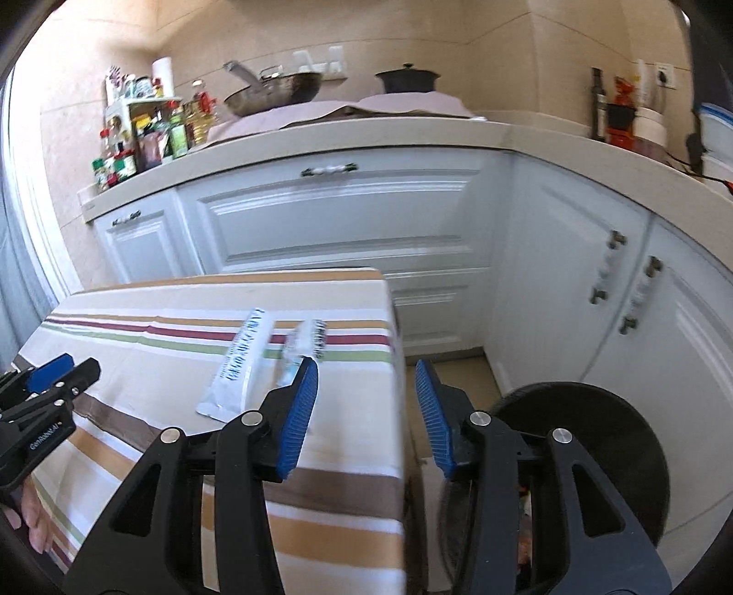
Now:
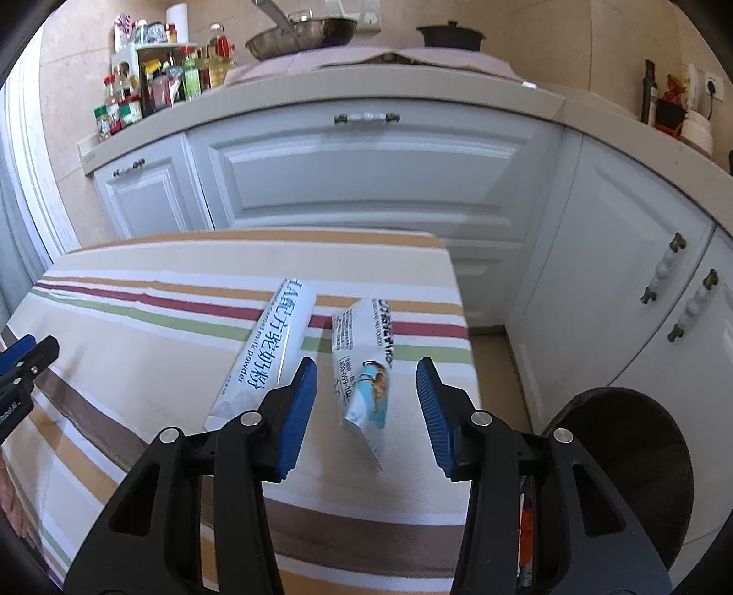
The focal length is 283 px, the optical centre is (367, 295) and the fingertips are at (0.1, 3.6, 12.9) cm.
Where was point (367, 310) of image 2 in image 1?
[308, 327]
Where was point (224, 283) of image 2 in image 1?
[209, 316]
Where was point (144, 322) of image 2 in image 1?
[151, 346]
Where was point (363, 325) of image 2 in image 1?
[304, 338]
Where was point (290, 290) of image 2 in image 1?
[255, 315]
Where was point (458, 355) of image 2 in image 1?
[380, 356]
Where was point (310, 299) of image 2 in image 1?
[270, 323]
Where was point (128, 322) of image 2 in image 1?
[139, 347]
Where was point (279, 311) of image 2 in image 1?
[246, 330]
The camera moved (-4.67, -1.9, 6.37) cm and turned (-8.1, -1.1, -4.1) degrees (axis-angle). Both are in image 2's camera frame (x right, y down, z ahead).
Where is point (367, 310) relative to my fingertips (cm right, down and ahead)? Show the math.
Same point in image 1: (308, 327)
Lens distortion: small
With the camera's turn undone = (308, 327) rotated by (8.1, 1.1, 4.1) degrees = (313, 283)
Parallax in x = 313 − 367 = -54 px
Pixels from centre = 313 − 367 = -54 px
Depth = (focal length × move right − pixels from centre × move ahead) / parallax = (283 × (-4.67) − (-54) × 6.37) / (-54) = (-1321.61 − (-343.98)) / (-54) = -977.63 / (-54) = 18.1 cm
Right of the camera = (x − centre x) × depth / focal length = (367 − 367) × 18.1 / 283 = 0.0 cm
Down from the camera = (y − centre y) × depth / focal length = (310 − 295) × 18.1 / 283 = 1.0 cm
Offset = (right, down, depth) − fingertips = (0.0, 1.0, 18.1) − (0.1, 3.6, 12.9) = (-0.1, -2.6, 5.2) cm
Would closing now pinch that exact spot? no
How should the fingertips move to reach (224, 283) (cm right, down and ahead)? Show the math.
Same point in image 1: (209, 316)
Lens distortion: too large to triangulate
Depth ≈ 22.9 cm
Right of the camera ≈ -12.7 cm
Down from the camera ≈ -1.0 cm
Offset = (right, down, depth) − fingertips = (-12.7, -1.0, 22.9) − (0.1, 3.6, 12.9) = (-12.8, -4.6, 10.0) cm
Would closing now pinch that exact spot? no
